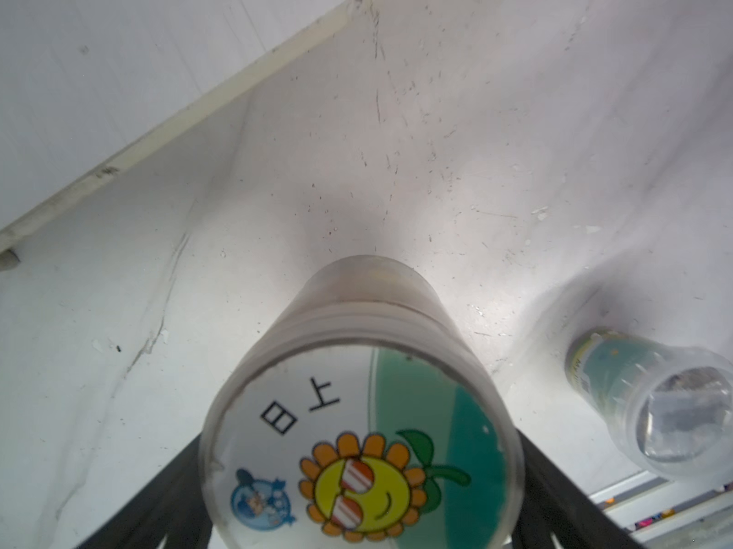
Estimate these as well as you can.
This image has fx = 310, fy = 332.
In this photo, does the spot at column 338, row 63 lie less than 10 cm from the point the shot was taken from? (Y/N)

N.

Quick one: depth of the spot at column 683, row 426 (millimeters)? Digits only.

173

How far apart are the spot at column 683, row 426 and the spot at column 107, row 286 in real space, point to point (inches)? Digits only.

14.8

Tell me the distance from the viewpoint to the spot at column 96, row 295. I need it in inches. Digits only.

9.0

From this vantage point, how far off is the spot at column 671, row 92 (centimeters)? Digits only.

19.7

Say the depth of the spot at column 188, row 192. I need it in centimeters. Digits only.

21.4

